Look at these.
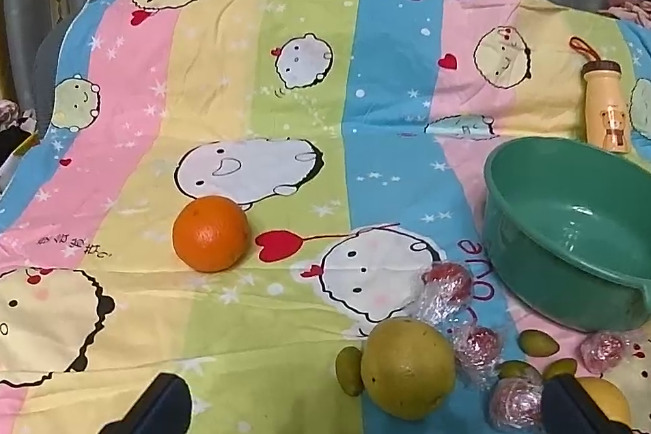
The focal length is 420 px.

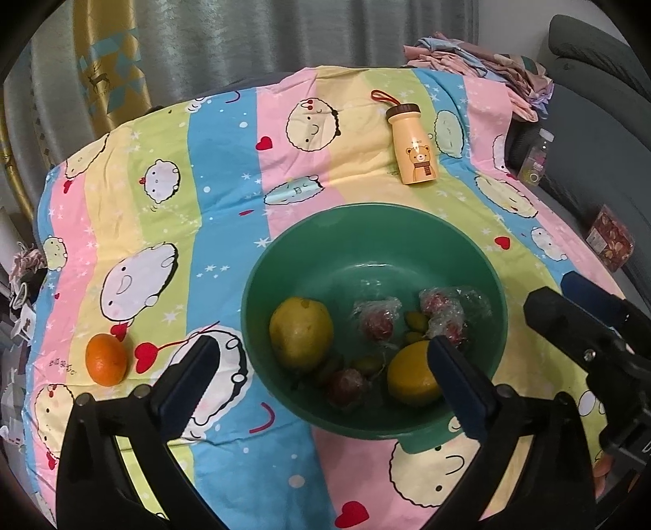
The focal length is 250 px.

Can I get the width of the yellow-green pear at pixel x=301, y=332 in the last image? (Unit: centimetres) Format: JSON {"answer_cm": 5.5}
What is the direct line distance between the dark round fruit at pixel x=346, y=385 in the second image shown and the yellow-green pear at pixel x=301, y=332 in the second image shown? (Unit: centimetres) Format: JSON {"answer_cm": 5.5}
